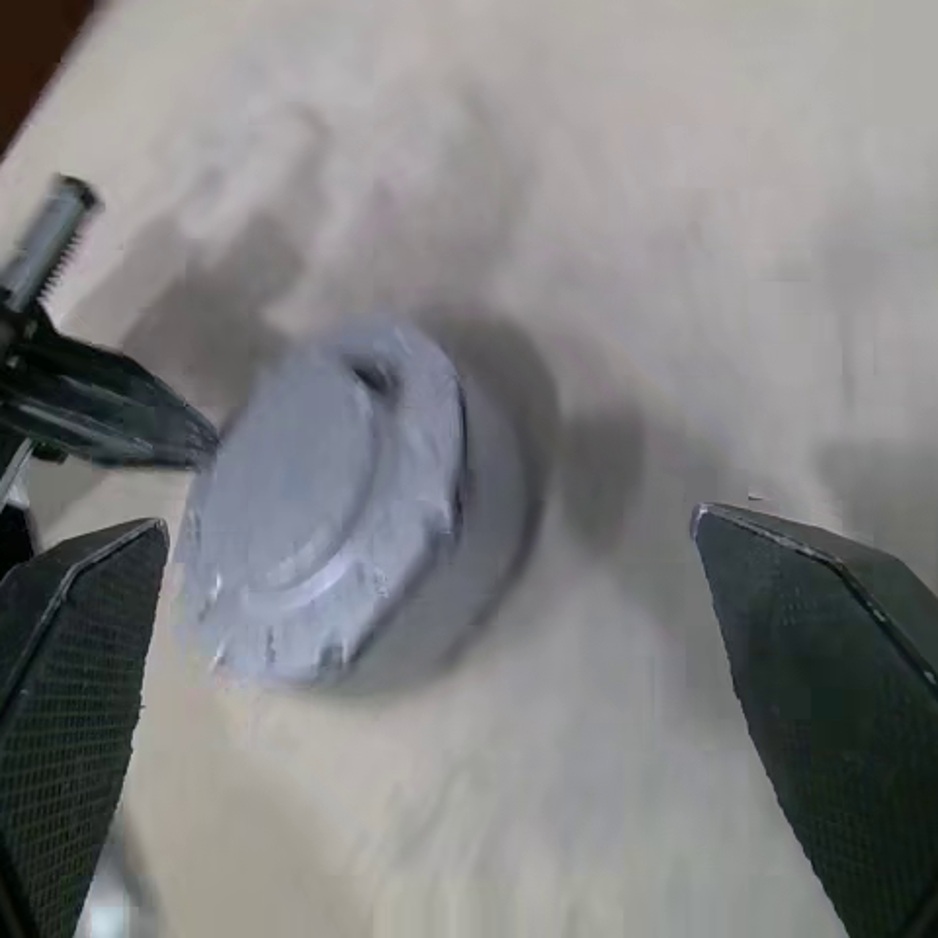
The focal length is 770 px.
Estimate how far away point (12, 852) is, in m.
0.060
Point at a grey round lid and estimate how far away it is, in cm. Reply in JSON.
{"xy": [323, 507], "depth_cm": 16.2}
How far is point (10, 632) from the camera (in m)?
0.068
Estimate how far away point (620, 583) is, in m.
0.155
